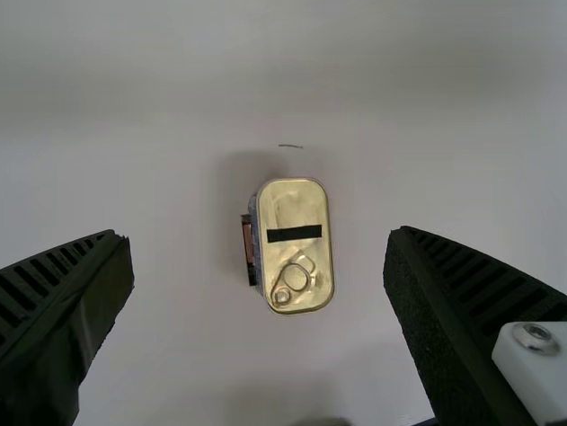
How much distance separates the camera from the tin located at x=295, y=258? 26.2 centimetres
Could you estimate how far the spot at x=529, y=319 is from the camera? 7.2 centimetres
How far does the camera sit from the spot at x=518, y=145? 39.3 centimetres
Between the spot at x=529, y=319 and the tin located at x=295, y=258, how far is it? 19.5 centimetres
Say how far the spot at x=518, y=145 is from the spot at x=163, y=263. 39.8 centimetres
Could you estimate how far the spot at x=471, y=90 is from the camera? 37.6 centimetres
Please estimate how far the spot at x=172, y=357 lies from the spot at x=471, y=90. 39.5 centimetres
